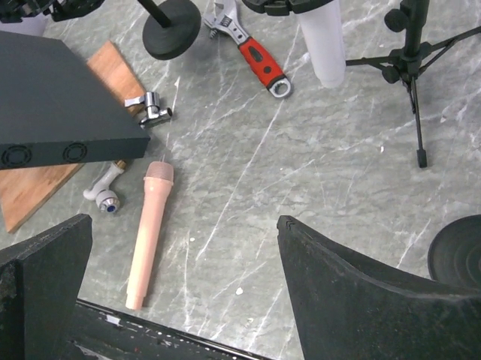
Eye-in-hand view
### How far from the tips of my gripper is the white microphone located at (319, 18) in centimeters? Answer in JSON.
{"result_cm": 21.5}

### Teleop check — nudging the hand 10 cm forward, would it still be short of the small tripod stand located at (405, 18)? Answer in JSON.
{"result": true}

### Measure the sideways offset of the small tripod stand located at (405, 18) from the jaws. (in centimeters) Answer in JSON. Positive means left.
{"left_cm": -19.8}

